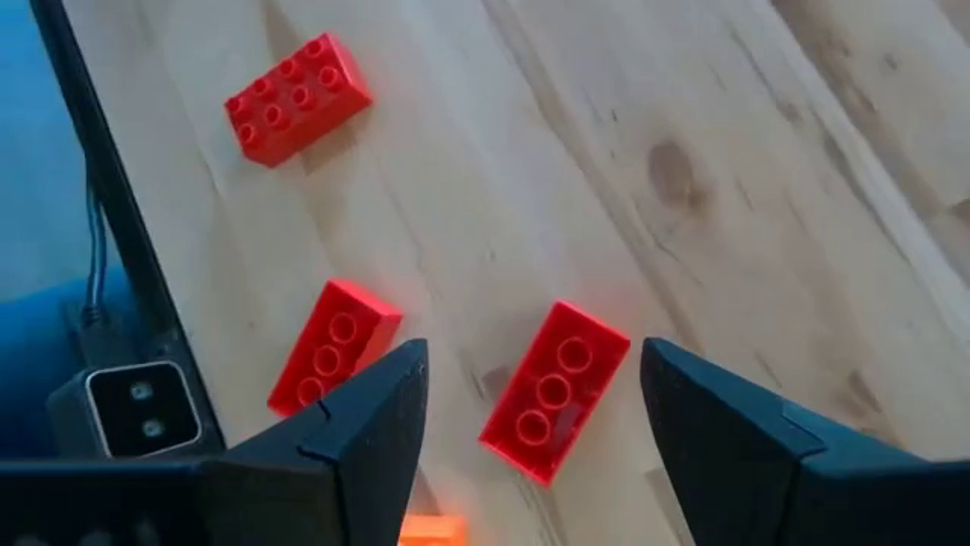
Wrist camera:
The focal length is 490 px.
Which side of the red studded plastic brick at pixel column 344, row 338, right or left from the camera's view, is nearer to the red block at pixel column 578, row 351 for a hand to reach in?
Right
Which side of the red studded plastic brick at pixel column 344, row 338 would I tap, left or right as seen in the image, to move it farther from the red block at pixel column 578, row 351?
Right
